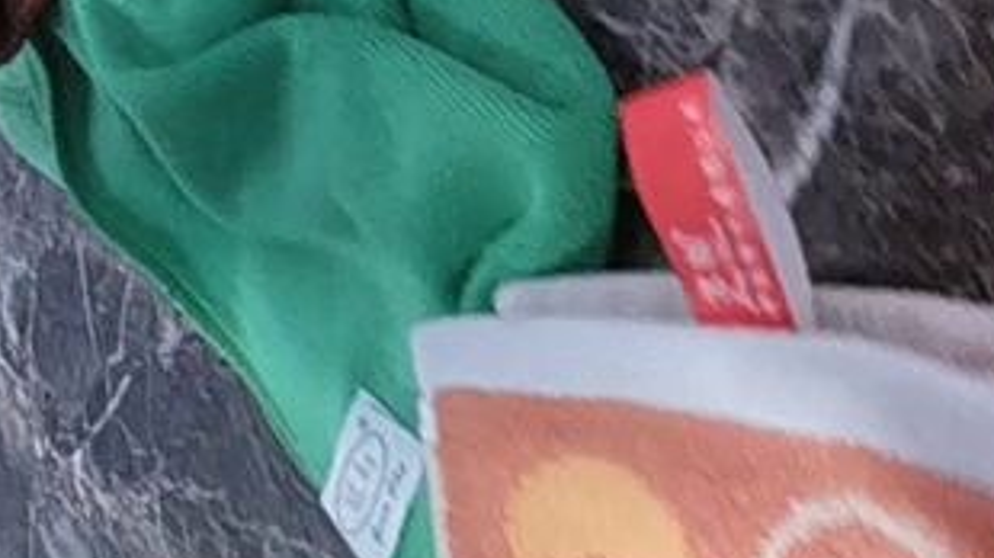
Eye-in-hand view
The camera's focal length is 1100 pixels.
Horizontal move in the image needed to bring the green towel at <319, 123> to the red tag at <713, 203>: right.
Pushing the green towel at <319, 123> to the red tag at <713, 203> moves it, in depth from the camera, closer
